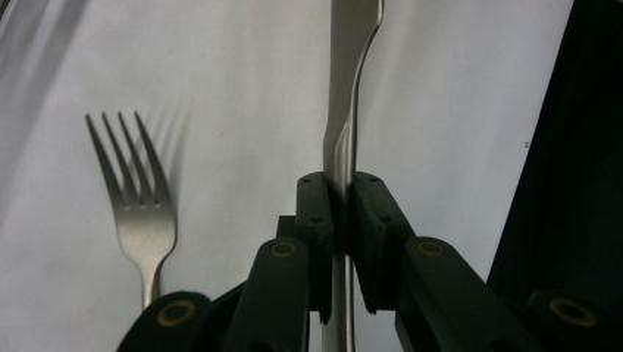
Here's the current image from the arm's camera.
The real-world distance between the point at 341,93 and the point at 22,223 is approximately 5.4 in.
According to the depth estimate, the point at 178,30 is 5.4 in from the camera.
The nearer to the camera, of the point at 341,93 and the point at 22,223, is the point at 341,93.
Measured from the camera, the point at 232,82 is 5.5 in away.
